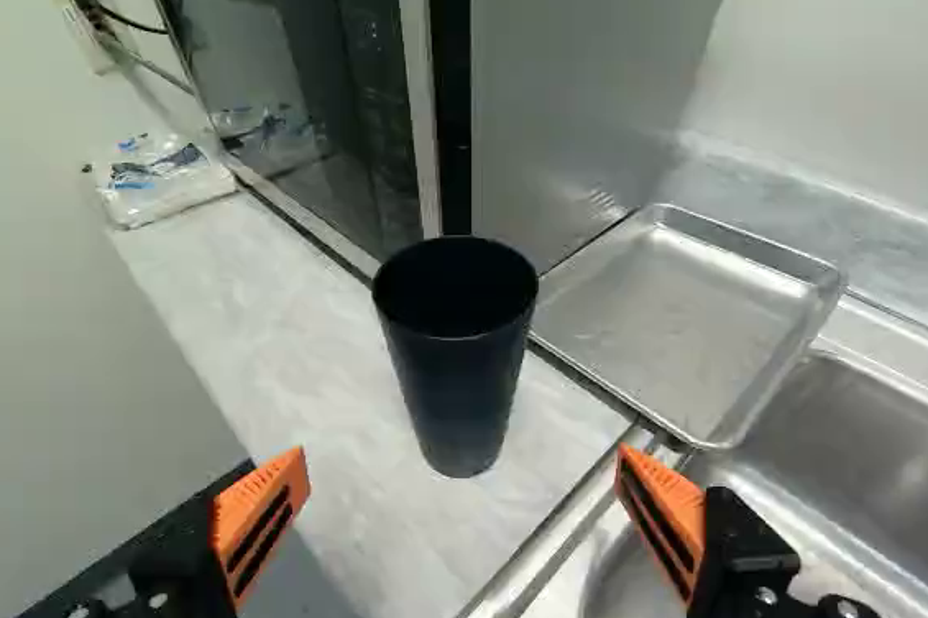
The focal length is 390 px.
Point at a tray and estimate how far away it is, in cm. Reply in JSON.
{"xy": [682, 316], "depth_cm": 43.2}
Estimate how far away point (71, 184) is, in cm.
59.6
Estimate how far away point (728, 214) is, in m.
0.506
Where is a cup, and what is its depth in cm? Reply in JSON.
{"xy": [459, 368], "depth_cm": 20.2}
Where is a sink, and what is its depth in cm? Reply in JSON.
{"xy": [886, 449], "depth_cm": 39.6}
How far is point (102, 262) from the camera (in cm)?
68.6
